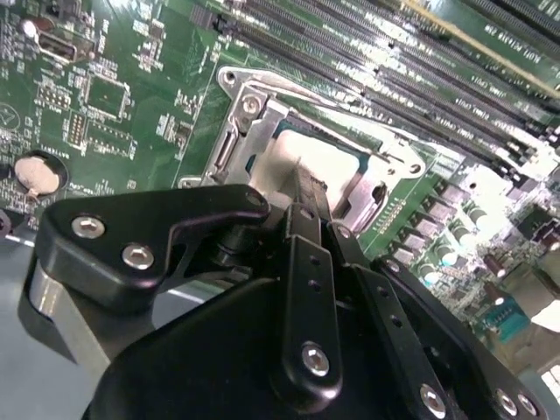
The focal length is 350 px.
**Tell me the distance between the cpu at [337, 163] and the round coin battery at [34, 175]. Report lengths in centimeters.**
14.3 cm

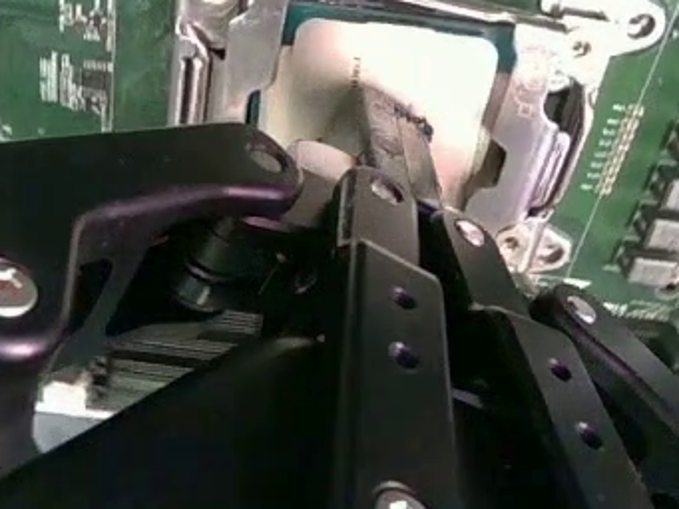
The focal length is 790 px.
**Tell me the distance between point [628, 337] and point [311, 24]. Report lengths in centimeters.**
7.7 cm

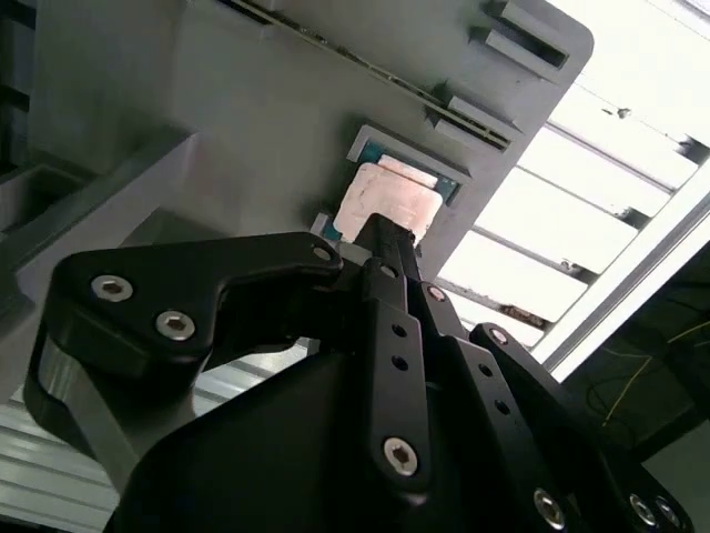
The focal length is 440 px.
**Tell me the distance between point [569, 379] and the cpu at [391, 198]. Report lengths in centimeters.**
142.4 cm

